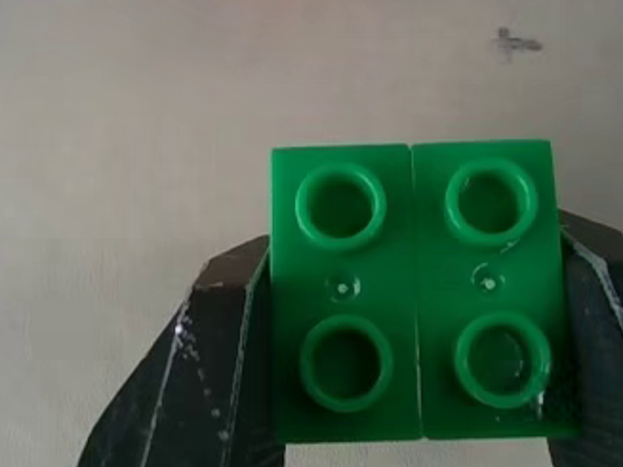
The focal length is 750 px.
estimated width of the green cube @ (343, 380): 16mm
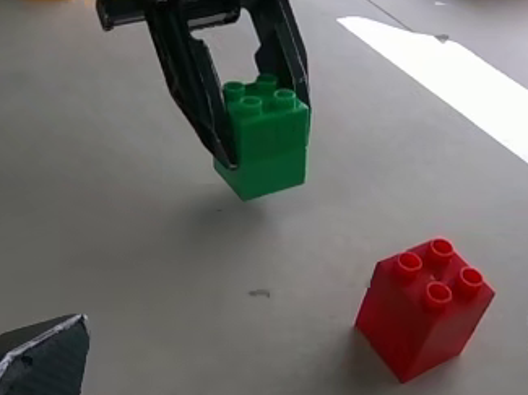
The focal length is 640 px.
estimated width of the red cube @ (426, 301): 45mm
